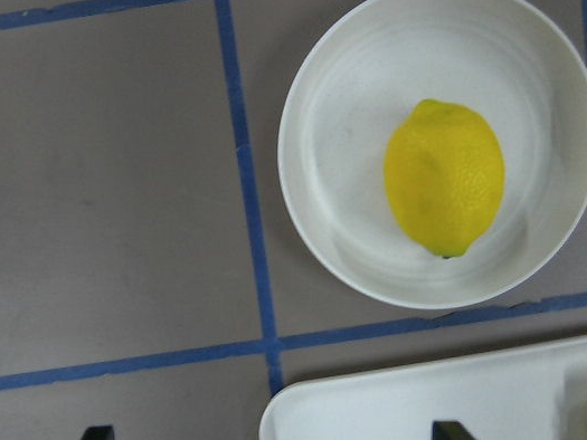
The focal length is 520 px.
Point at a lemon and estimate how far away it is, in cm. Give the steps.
Pixel: (444, 166)
Endpoints: (401, 227), (487, 124)
Span in pixels = √((487 − 401)² + (227 − 124)²) = 134 px
Real span ≈ 7.2 cm
Depth = focal length × real span / span in pixels = 520 × 7.2 / 134 = 27.9 cm
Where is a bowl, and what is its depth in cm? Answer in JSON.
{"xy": [466, 44], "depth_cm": 32.8}
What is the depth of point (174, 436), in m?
0.368
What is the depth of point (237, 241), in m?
0.351
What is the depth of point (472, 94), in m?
0.334
